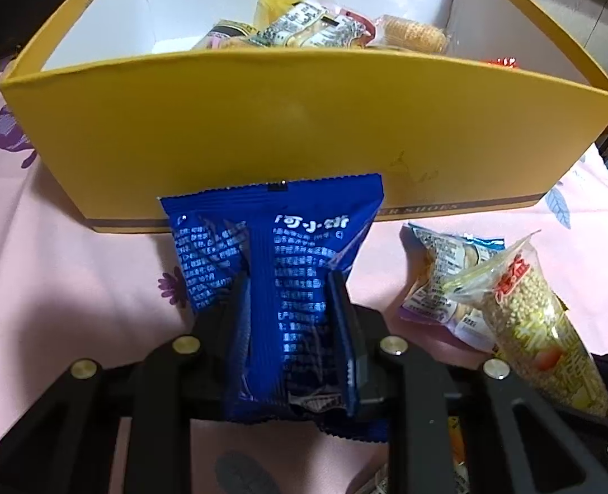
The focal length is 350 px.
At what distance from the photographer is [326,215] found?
0.417 feet

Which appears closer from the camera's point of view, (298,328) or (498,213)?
(298,328)

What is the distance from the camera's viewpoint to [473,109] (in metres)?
0.13

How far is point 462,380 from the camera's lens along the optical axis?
0.08m

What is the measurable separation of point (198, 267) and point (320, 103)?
8.1 cm

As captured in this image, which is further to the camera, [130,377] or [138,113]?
[138,113]

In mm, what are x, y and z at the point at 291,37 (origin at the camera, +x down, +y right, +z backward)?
(-128, -7, -184)

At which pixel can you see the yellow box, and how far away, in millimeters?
[288, 139], 134 millimeters

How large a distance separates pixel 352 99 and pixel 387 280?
0.11m

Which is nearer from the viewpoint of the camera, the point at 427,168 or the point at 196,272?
the point at 196,272

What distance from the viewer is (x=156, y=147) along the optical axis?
129 millimetres

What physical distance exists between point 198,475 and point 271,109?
0.565 ft

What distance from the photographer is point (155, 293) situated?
0.18 meters

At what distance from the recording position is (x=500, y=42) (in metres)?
0.22

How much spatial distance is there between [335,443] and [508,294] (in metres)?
0.11

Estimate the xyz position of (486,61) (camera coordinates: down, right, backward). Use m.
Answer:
(-0.164, 0.174, -0.253)

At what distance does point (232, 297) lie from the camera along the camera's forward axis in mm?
107

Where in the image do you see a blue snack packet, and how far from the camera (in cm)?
(277, 251), 12.1 cm

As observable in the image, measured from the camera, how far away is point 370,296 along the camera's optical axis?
19.0 cm
